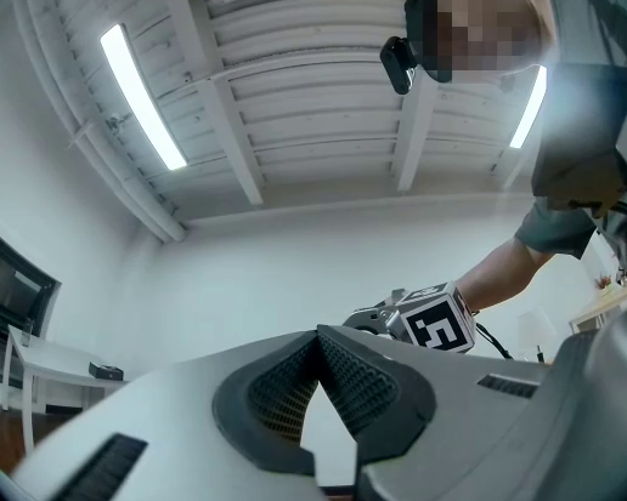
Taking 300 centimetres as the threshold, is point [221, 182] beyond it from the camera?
no
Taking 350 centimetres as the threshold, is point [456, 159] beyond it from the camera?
no
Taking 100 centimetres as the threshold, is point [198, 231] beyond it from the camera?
yes
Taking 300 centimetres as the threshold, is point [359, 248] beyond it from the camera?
no
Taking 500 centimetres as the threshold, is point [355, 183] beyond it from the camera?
no
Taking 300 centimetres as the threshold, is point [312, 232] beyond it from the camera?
no
